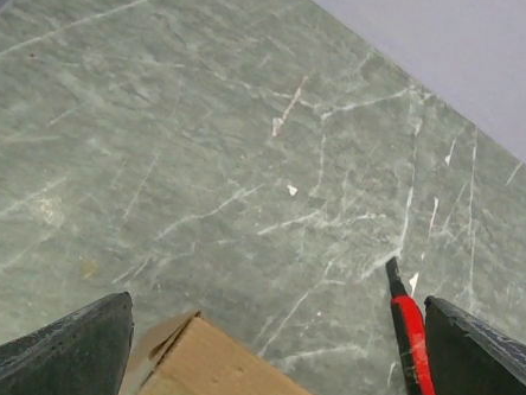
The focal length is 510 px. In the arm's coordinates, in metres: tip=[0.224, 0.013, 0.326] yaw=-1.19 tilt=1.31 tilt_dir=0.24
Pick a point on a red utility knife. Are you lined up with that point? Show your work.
Red utility knife: at (408, 319)
Spot straight below the gripper: (161, 366)
Gap right in the picture ≈ 0.298 m
Gap up in the picture ≈ 0.096 m
Picture right, in the arm's axes = (cos(yaw), sin(yaw)) = (cos(-1.19), sin(-1.19)) = (0.372, -0.928)
Picture up, in the arm's axes = (-sin(yaw), cos(yaw)) = (0.928, 0.372)
Move = gap right × picture right + gap up × picture up = 0.298 × (0.372, -0.928) + 0.096 × (0.928, 0.372) = (0.200, -0.241) m
Target = tip + move = (0.224, 0.013) + (0.200, -0.241) = (0.424, -0.228) m
Distance to move = √(0.200² + (-0.241)²) = 0.313 m
Lined up (within 0.02 m)? 0.313 ≥ 0.02, so no
